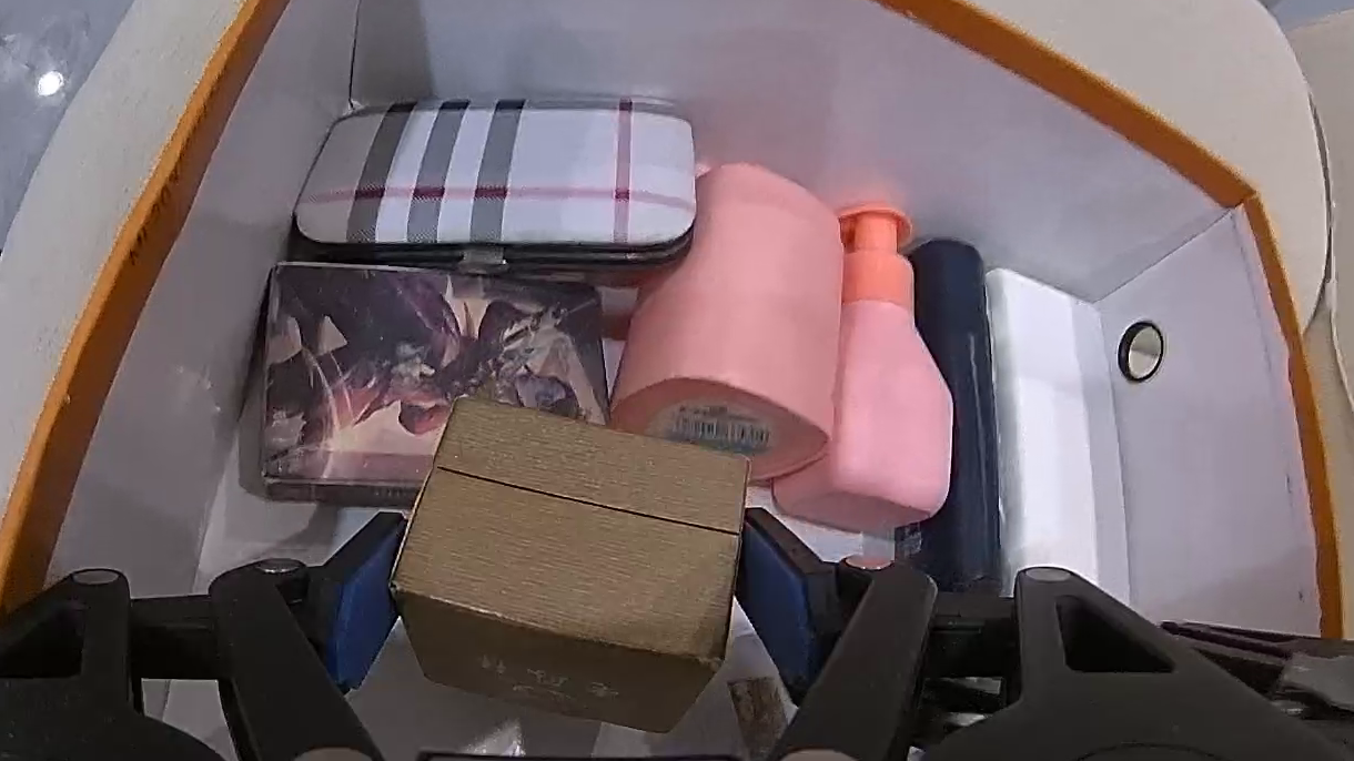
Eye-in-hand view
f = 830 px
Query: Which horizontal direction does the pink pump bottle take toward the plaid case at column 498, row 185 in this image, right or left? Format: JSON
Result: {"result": "left"}
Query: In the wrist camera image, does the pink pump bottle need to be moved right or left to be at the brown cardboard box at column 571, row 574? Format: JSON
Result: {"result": "left"}
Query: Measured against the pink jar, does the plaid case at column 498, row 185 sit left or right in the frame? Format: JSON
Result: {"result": "left"}
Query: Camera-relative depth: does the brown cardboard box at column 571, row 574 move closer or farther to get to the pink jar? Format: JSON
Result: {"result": "farther"}
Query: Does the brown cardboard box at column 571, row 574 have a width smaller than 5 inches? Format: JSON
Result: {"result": true}
